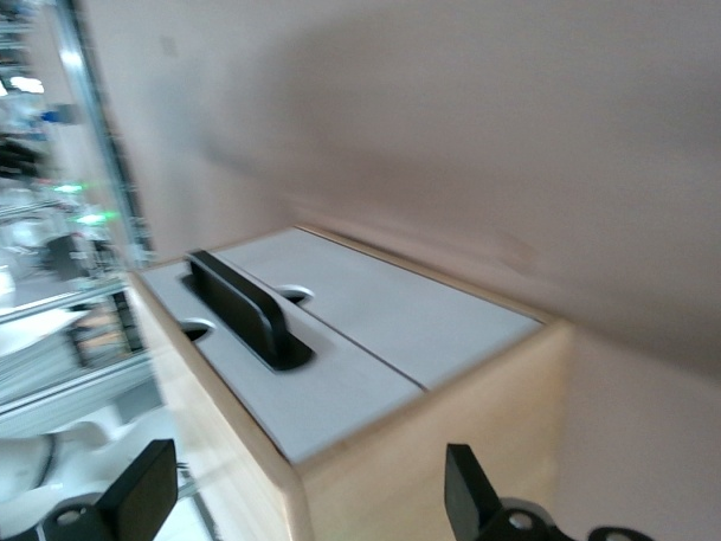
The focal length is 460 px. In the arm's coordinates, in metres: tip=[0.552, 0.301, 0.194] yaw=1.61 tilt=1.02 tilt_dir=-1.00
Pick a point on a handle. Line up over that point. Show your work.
Handle: pixel (248, 311)
Spot straight below the gripper: (594, 286)
Gap right in the image ≈ -0.136 m
Gap up in the image ≈ -0.032 m
Image right, in the arm's axes = (cos(yaw), sin(yaw)) = (cos(1.61), sin(1.61)) = (-0.039, 0.999)
Image up, in the arm's axes = (-sin(yaw), cos(yaw)) = (-0.999, -0.039)
Move = gap right × image right + gap up × image up = -0.136 × (-0.039, 0.999) + (-0.032) × (-0.999, -0.039) = (0.037, -0.135) m
Target = tip + move = (0.552, 0.301) + (0.037, -0.135) = (0.589, 0.166) m
Length of the move = √(0.037² + (-0.135)²) = 0.140 m
Already lined up (within 0.02 m)? 0.140 ≥ 0.02, so no
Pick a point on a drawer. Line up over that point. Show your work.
Drawer: pixel (319, 409)
Spot straight below the gripper: (594, 286)
Gap right in the image ≈ -0.043 m
Gap up in the image ≈ -0.034 m
Image right, in the arm's axes = (cos(yaw), sin(yaw)) = (cos(1.61), sin(1.61)) = (-0.039, 0.999)
Image up, in the arm's axes = (-sin(yaw), cos(yaw)) = (-0.999, -0.039)
Move = gap right × image right + gap up × image up = -0.043 × (-0.039, 0.999) + (-0.034) × (-0.999, -0.039) = (0.036, -0.042) m
Target = tip + move = (0.552, 0.301) + (0.036, -0.042) = (0.588, 0.259) m
Length of the move = √(0.036² + (-0.042)²) = 0.055 m
Already lined up (within 0.02 m)? 0.055 ≥ 0.02, so no
